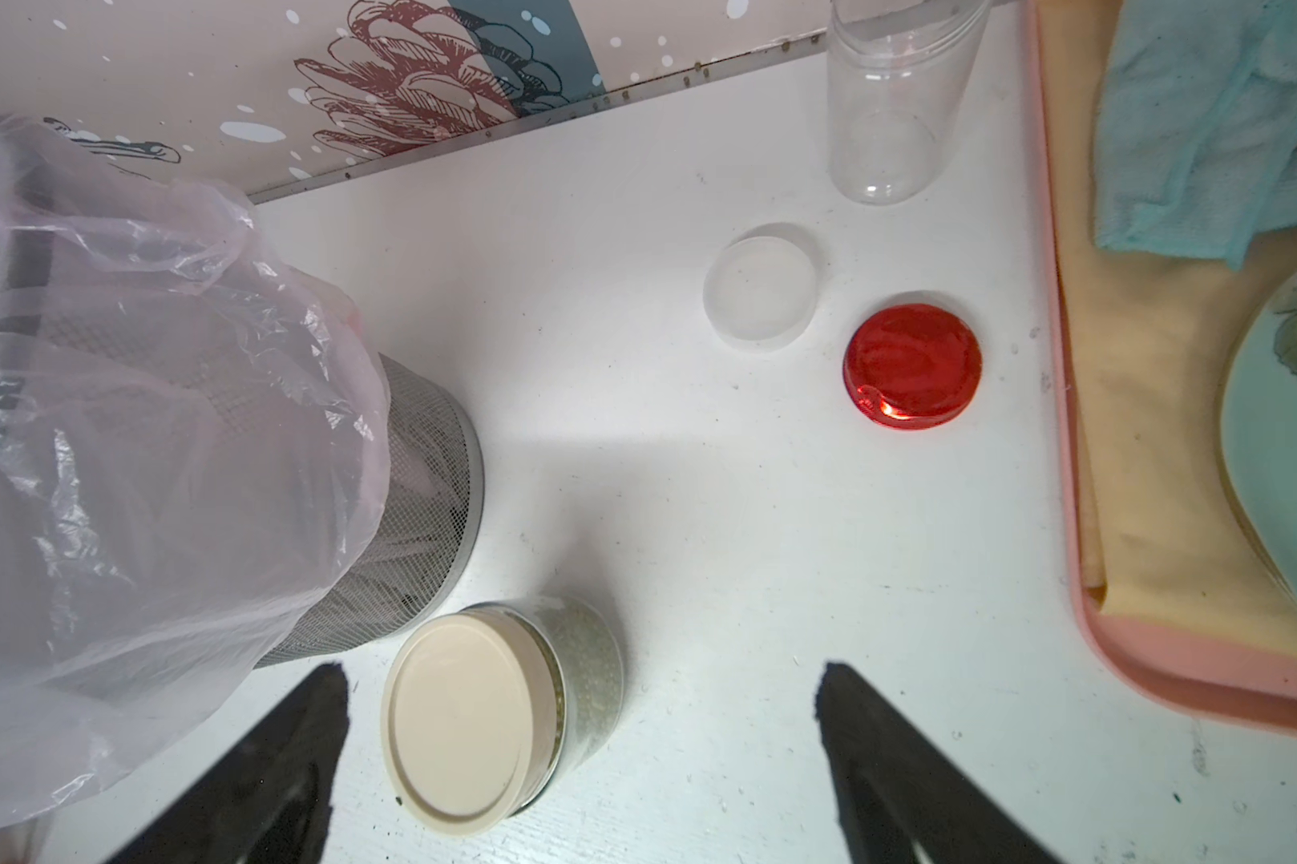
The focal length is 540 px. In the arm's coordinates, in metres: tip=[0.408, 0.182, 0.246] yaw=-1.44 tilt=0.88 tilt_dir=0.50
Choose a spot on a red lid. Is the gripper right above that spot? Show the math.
Red lid: pixel (914, 354)
Where the gripper would land: (749, 622)
Offset right in the picture ≈ 0.098 m
Offset up in the picture ≈ 0.127 m
Picture right, in the arm's axes = (cos(yaw), sin(yaw)) = (cos(-1.44), sin(-1.44)) = (0.130, -0.991)
Picture up, in the arm's axes = (-sin(yaw), cos(yaw)) = (0.991, 0.130)
Move = offset right × picture right + offset up × picture up = 0.098 × (0.130, -0.991) + 0.127 × (0.991, 0.130) = (0.139, -0.081) m
Target = tip + move = (0.408, 0.182) + (0.139, -0.081) = (0.547, 0.101) m
Length of the move = √(0.139² + (-0.081)²) = 0.161 m
Lined up (within 0.02 m)? 0.161 ≥ 0.02, so no
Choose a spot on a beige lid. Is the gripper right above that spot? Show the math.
Beige lid: pixel (470, 712)
Where the gripper would land: (749, 622)
Offset right in the picture ≈ -0.103 m
Offset up in the picture ≈ -0.032 m
Picture right, in the arm's axes = (cos(yaw), sin(yaw)) = (cos(-1.44), sin(-1.44)) = (0.130, -0.991)
Picture up, in the arm's axes = (-sin(yaw), cos(yaw)) = (0.991, 0.130)
Move = offset right × picture right + offset up × picture up = -0.103 × (0.130, -0.991) + (-0.032) × (0.991, 0.130) = (-0.045, 0.098) m
Target = tip + move = (0.408, 0.182) + (-0.045, 0.098) = (0.363, 0.280) m
Length of the move = √((-0.045)² + 0.098²) = 0.108 m
Lined up (within 0.02 m)? 0.108 ≥ 0.02, so no
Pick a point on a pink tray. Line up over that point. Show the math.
Pink tray: pixel (1213, 678)
Where the gripper would land: (749, 622)
Offset right in the picture ≈ 0.183 m
Offset up in the picture ≈ -0.015 m
Picture right, in the arm's axes = (cos(yaw), sin(yaw)) = (cos(-1.44), sin(-1.44)) = (0.130, -0.991)
Picture up, in the arm's axes = (-sin(yaw), cos(yaw)) = (0.991, 0.130)
Move = offset right × picture right + offset up × picture up = 0.183 × (0.130, -0.991) + (-0.015) × (0.991, 0.130) = (0.009, -0.183) m
Target = tip + move = (0.408, 0.182) + (0.009, -0.183) = (0.417, -0.001) m
Length of the move = √(0.009² + (-0.183)²) = 0.183 m
Already lined up (within 0.02 m)? 0.183 ≥ 0.02, so no
